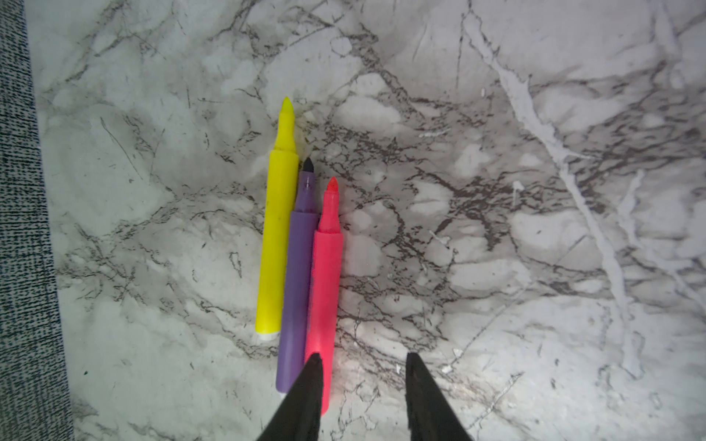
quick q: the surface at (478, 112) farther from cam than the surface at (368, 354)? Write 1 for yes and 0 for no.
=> 0
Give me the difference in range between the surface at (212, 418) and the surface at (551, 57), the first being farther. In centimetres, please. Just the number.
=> 7.4
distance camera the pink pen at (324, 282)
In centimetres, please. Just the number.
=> 12.6
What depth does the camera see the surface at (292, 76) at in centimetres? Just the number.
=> 13.6
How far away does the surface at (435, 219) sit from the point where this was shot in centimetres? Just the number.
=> 11.8
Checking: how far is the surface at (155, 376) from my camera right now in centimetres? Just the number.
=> 19.0
